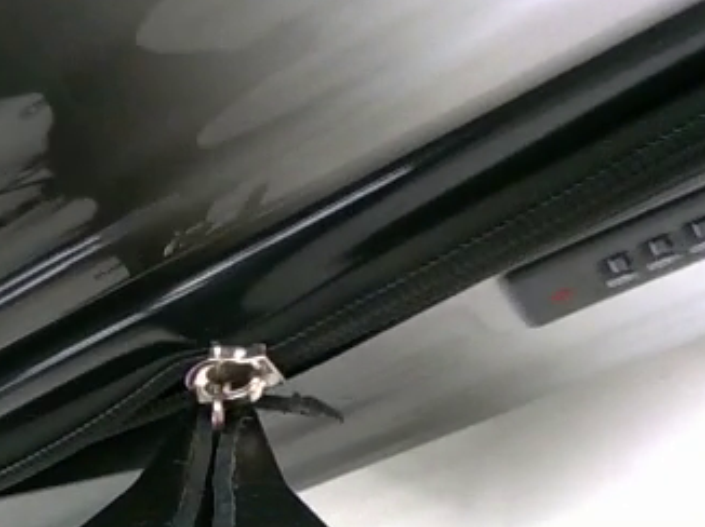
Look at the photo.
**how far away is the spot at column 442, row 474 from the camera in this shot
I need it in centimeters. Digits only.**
23.5

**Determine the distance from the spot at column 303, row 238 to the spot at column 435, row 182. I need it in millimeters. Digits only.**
22

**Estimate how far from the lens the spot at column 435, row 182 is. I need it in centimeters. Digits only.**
13.5

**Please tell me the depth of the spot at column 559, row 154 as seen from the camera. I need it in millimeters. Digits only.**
134

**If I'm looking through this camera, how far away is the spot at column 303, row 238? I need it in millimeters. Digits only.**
137

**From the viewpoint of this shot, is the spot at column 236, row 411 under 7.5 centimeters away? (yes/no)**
No

